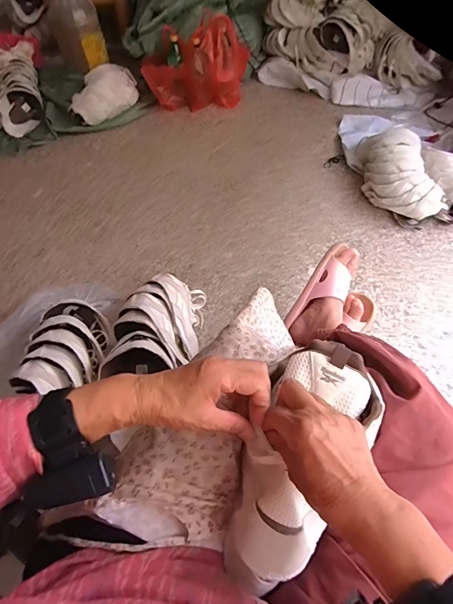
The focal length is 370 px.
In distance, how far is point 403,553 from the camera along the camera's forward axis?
0.237 m

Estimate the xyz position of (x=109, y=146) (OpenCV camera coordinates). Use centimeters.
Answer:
(-45.2, -60.1, 143.6)

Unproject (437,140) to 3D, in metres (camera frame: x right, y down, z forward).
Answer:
(0.760, -0.582, 1.333)

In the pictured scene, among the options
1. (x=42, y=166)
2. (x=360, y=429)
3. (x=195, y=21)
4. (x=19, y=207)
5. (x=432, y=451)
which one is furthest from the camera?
(x=195, y=21)

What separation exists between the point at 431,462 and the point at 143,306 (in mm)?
629

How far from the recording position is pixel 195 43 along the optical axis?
4.563 feet

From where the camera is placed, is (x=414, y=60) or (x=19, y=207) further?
(x=414, y=60)

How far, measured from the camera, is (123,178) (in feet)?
4.332

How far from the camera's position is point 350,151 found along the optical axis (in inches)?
52.60

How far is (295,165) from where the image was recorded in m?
1.337

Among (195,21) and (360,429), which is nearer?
(360,429)

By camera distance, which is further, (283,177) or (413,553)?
(283,177)

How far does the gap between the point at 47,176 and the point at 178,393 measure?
49.22 inches

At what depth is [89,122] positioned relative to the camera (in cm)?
144.1

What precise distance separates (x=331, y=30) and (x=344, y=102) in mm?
353

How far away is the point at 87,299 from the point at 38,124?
3.039 feet

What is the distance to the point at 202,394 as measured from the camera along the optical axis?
0.337m

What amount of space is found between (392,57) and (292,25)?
0.448 m

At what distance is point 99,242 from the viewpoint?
1147mm

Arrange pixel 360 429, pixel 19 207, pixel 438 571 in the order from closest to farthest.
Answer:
pixel 438 571 < pixel 360 429 < pixel 19 207

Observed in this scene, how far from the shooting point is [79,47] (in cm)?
161.1

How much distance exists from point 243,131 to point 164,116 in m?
0.339

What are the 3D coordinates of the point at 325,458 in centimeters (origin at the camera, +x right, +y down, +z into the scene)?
(7.6, 12.1, 28.5)
